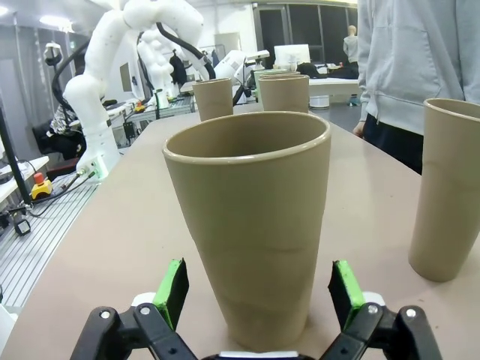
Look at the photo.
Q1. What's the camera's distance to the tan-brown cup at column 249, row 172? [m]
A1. Roughly 0.107m.

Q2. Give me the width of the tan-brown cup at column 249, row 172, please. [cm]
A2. Roughly 7.2cm.

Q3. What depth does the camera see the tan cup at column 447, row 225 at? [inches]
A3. Roughly 7.2in.

